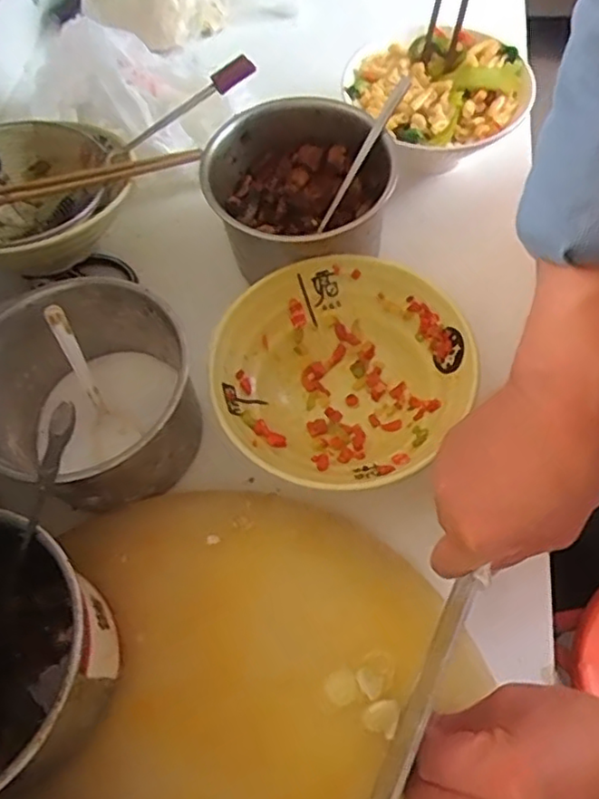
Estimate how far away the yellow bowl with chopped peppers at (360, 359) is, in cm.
49.5
